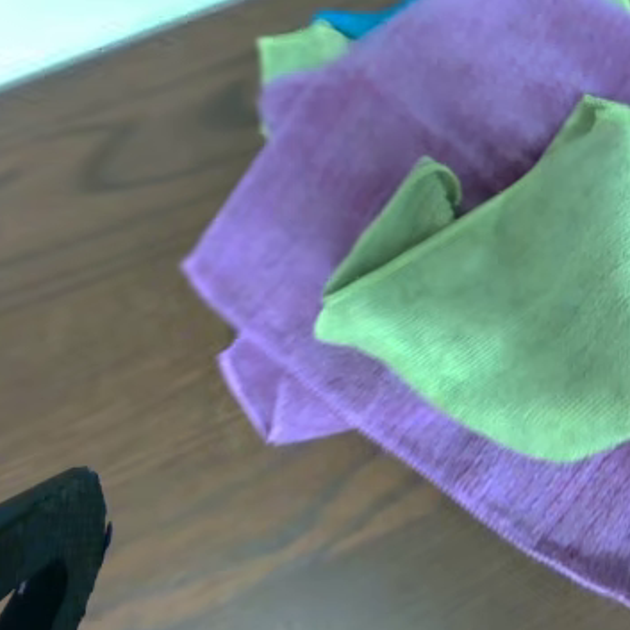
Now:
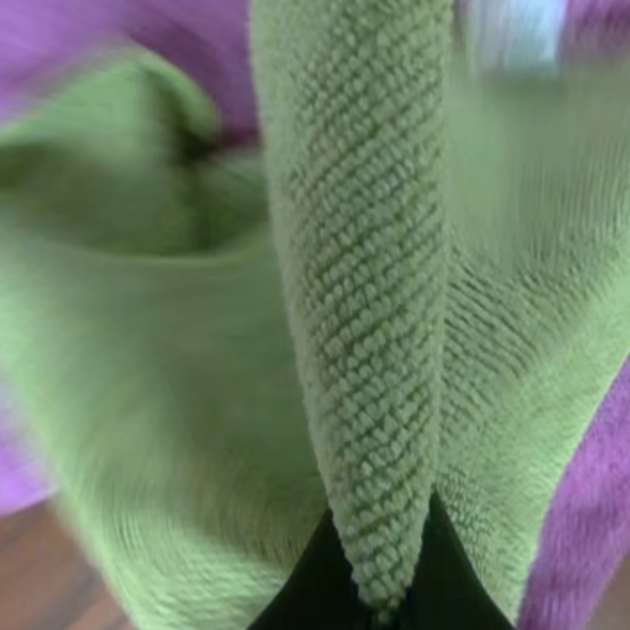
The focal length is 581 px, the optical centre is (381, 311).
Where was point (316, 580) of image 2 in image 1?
on the gripper
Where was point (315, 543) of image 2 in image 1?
on the gripper
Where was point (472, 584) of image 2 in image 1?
on the gripper
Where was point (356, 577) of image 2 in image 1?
on the gripper
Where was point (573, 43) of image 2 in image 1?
out of view
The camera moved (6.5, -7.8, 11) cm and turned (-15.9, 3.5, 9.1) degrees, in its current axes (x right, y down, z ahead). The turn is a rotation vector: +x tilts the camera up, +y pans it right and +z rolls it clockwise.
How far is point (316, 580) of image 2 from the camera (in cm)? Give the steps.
In image 1: it moves with the camera, so can't triangulate
Depth by eye ≈ 6.5 cm
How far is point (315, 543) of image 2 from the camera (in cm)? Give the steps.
In image 1: it moves with the camera, so can't triangulate
Depth by eye ≈ 7.2 cm
